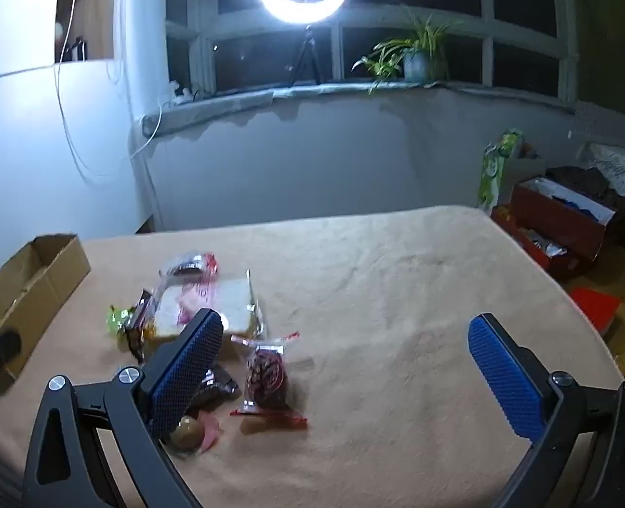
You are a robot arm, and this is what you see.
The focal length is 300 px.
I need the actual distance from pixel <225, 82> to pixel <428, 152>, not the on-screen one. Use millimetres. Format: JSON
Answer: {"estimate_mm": 1162}
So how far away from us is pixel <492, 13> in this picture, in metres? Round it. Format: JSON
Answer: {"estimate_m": 1.04}
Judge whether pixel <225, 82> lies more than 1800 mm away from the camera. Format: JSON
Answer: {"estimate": false}
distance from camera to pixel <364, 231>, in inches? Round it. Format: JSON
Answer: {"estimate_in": 17}
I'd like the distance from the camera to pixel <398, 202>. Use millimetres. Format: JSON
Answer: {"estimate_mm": 890}
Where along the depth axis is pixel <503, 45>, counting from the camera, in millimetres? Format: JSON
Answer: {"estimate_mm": 1146}
